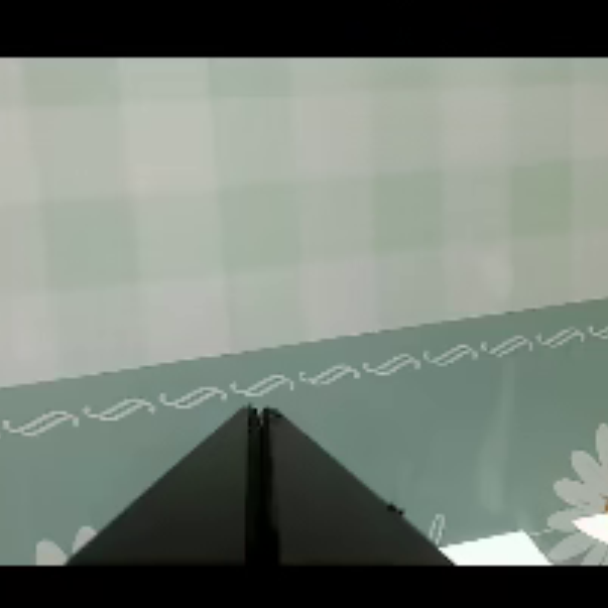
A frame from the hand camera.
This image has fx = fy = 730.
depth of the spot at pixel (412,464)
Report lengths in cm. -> 38.9 cm
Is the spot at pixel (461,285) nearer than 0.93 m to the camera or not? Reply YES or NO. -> YES
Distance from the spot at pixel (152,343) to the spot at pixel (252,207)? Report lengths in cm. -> 7.8 cm
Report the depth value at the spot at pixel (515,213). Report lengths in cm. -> 39.0 cm
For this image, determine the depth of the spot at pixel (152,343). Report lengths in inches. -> 13.1 in
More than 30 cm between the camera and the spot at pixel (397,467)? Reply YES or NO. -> YES
